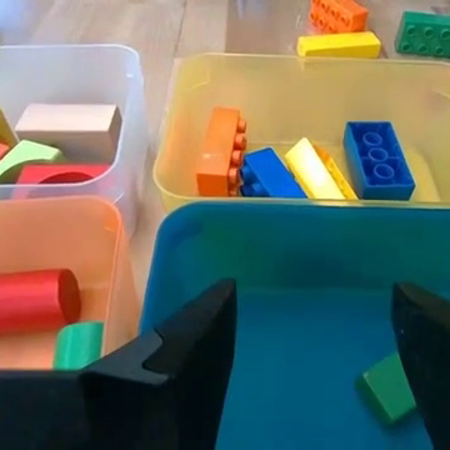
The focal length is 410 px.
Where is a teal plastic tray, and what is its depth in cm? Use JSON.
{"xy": [365, 231], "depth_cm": 19.7}
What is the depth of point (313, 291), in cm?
22.8
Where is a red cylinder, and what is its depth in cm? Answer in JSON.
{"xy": [1, 301], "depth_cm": 19.1}
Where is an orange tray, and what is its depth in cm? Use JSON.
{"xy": [108, 225], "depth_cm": 18.9}
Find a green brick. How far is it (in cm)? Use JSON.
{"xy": [386, 388], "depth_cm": 18.9}
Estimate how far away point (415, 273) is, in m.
0.221
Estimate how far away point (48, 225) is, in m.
0.189
